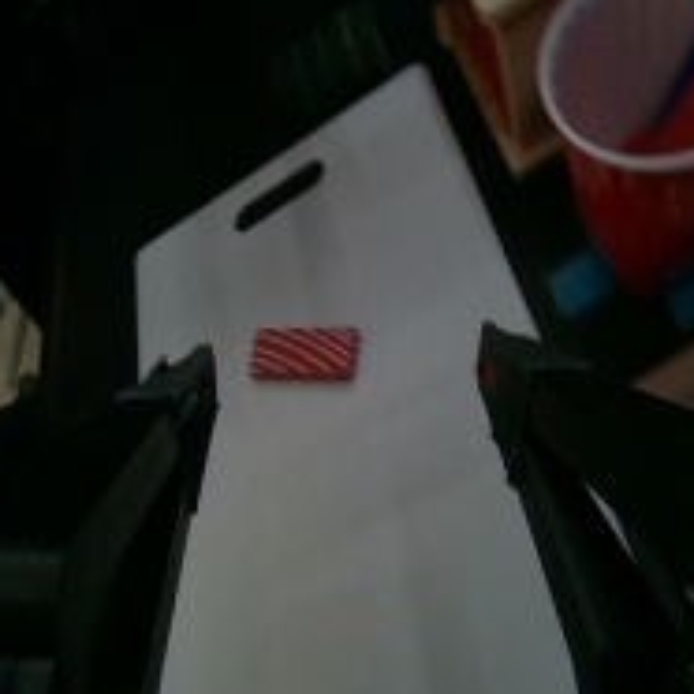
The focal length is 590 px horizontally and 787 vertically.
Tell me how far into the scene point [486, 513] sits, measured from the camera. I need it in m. 0.323 meters
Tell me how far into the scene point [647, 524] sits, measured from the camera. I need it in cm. 8.7 centimeters
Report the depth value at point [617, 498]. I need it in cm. 9.4 centimeters
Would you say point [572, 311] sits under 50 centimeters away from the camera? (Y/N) Y
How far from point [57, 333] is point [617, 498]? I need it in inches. 21.6 inches
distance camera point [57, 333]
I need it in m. 0.541 meters
